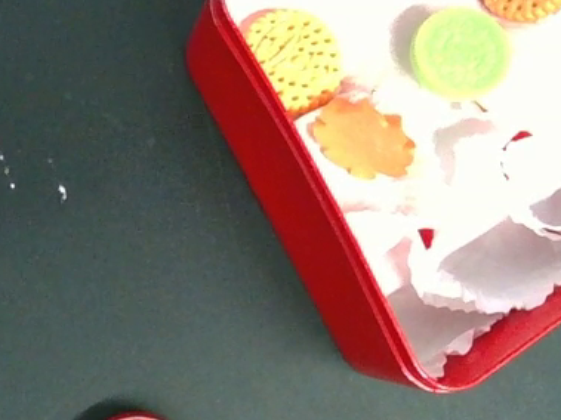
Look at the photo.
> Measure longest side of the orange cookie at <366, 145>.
About 44 mm.
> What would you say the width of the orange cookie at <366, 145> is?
It measures about 28 mm.
